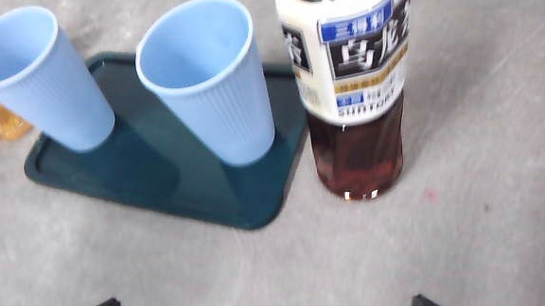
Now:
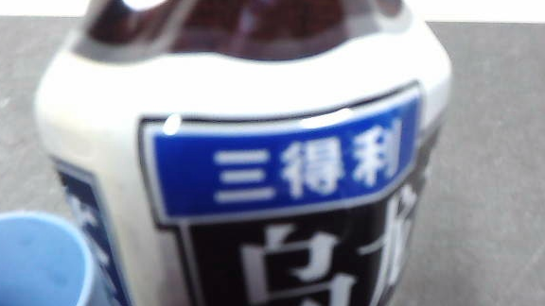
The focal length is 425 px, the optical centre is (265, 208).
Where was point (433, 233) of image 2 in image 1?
[474, 8]
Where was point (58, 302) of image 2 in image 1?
[221, 58]
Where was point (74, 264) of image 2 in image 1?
[232, 28]
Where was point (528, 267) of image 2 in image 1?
[542, 27]
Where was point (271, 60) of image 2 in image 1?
out of view
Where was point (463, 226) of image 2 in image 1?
[499, 0]
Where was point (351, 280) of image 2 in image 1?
moved
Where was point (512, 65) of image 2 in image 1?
out of view
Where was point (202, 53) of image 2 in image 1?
out of view
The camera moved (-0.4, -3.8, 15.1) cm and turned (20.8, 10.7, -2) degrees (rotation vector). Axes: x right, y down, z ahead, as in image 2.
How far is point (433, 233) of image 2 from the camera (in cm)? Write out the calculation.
Same point in image 1: (474, 8)
Lens distortion: small
Without the rotation = (474, 8) rotated by (-20.8, -10.7, 2) degrees = (372, 187)
Disparity in x = 372 - 433 = -61 px
Pixels from centre = 372 - 265 = 107 px
Depth = (focal length * move right - pixels from centre * move ahead) / disparity = (425 * (-0.4) - 107 * 15.1) / (-61) = (-170 - 1615.7) / (-61) = -1785.7 / (-61) = 29.3 cm
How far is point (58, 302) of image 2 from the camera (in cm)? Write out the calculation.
Same point in image 1: (221, 58)
Lens distortion: small
Without the rotation = (221, 58) rotated by (-20.8, -10.7, 2) degrees = (145, 213)
Disparity in y = 213 - 302 = -89 px
Pixels from centre = 213 - 208 = 5 px
Depth = (focal length * move down - pixels from centre * move ahead) / disparity = (425 * (-3.8) - 5 * 15.1) / (-89) = (-1615 - 75.5) / (-89) = -1690.5 / (-89) = 19.0 cm
